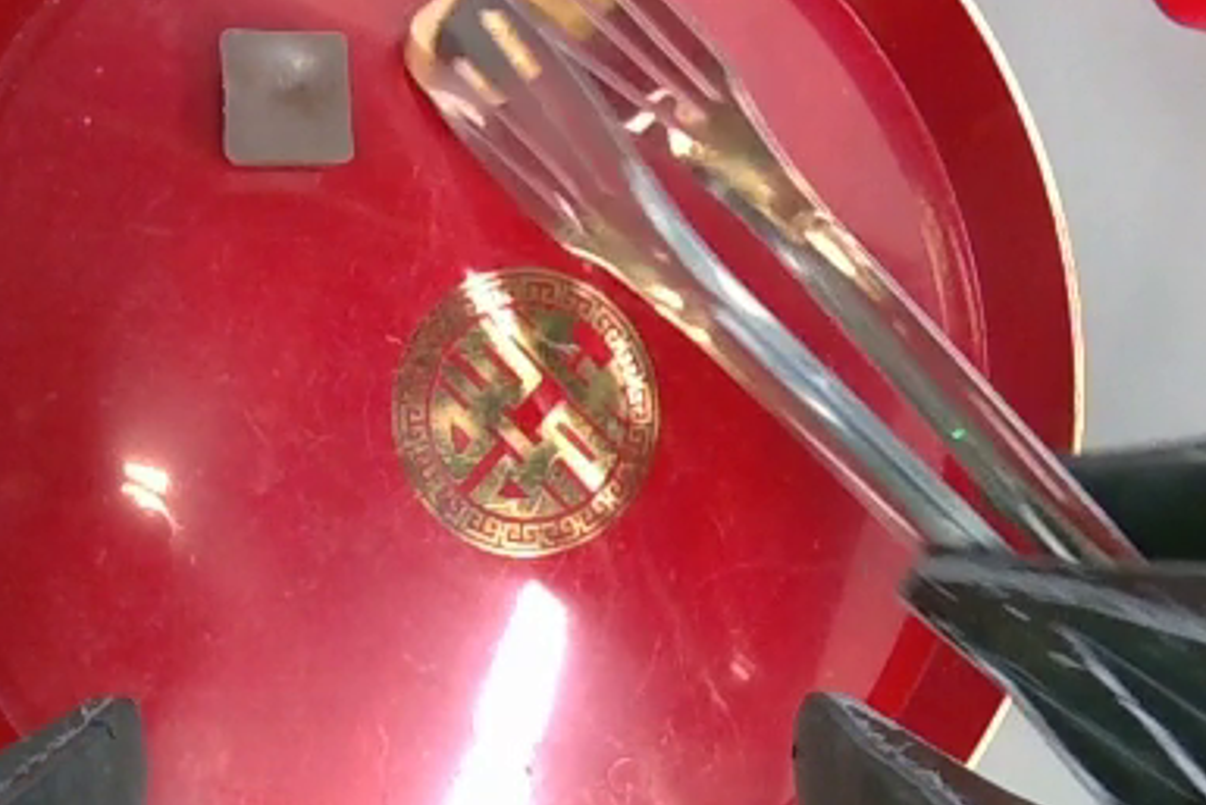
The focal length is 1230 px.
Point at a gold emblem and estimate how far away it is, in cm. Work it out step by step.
Pixel: (527, 386)
Edge pixels: (526, 270), (526, 555)
Size in pixels = 555 - 270 = 285 px
Actual size ~ 7.0 cm
Distance = focal length * actual size / size in pixels = 1230 * 7.0 / 285 = 30.2 cm
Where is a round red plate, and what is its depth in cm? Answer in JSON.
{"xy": [474, 772], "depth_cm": 30.5}
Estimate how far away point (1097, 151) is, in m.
0.356
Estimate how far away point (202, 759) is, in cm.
28.4
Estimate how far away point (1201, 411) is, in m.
0.378
